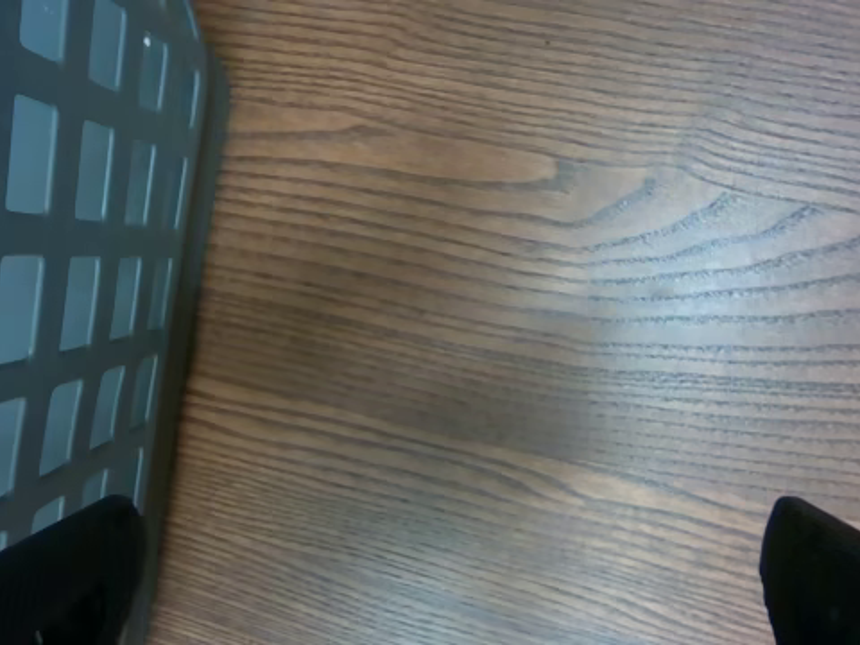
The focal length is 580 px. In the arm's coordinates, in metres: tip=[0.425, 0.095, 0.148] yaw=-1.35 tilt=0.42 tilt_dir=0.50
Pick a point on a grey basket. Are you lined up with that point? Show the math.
Grey basket: at (47, 106)
Spot straight below the gripper: (488, 384)
Gap right in the picture ≈ -0.101 m
Gap up in the picture ≈ 0.083 m
Picture right, in the arm's axes = (cos(yaw), sin(yaw)) = (cos(-1.35), sin(-1.35)) = (0.219, -0.976)
Picture up, in the arm's axes = (-sin(yaw), cos(yaw)) = (0.976, 0.219)
Move = gap right × picture right + gap up × picture up = -0.101 × (0.219, -0.976) + 0.083 × (0.976, 0.219) = (0.059, 0.117) m
Goal = tip + move = (0.425, 0.095) + (0.059, 0.117) = (0.484, 0.212) m
Length of the move = √(0.059² + 0.117²) = 0.131 m
Lined up (within 0.02 m)? 0.131 ≥ 0.02, so no
